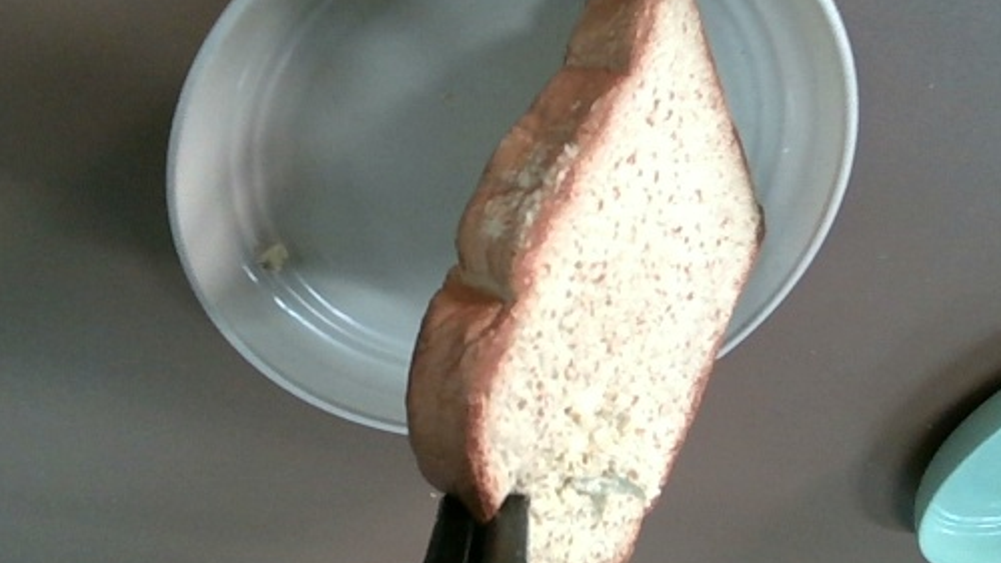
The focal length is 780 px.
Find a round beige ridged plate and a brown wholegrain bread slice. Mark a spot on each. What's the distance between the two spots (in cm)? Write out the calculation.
Round beige ridged plate: at (353, 91), depth ≈ 21.1 cm
Brown wholegrain bread slice: at (611, 227), depth ≈ 15.5 cm
Gap across the image ≈ 7.5 cm
Depth gap = 21.1 - 15.5 = 5.6 cm
Distance = √(gap across the image² + depth gap²) = √(7.5² + 5.6²) = 9.4 cm
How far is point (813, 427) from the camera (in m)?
0.370
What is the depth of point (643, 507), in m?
0.185
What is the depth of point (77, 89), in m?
0.203
